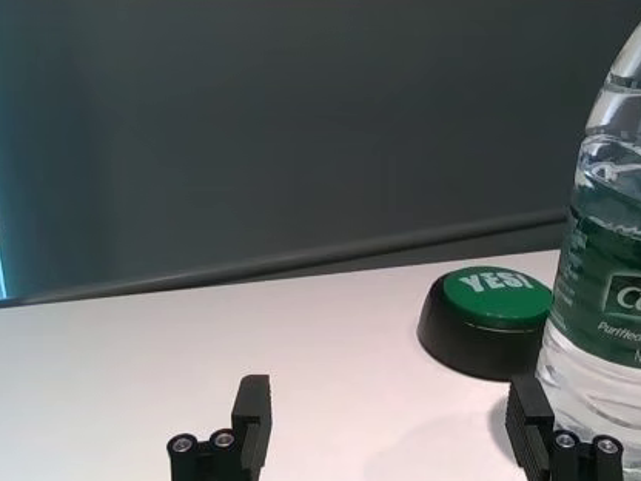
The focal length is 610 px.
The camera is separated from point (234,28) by seven hundred fifty-seven millimetres.
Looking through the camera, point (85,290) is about seven hundred fifty-eight millimetres away.
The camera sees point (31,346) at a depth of three hundred fifty-two millimetres.
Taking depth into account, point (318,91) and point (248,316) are five hundred five millimetres apart.
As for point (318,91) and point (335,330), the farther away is point (318,91).
